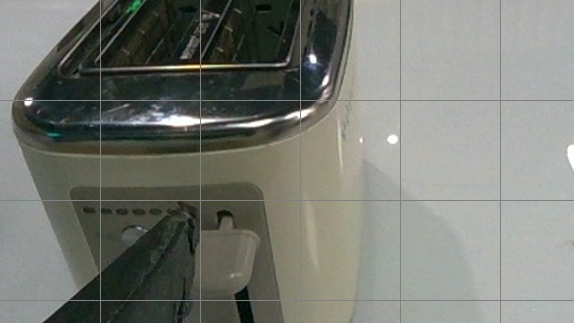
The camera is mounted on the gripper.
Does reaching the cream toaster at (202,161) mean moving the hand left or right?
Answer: Left.
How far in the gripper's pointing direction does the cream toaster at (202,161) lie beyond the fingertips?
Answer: Approx. 12.6 centimeters.
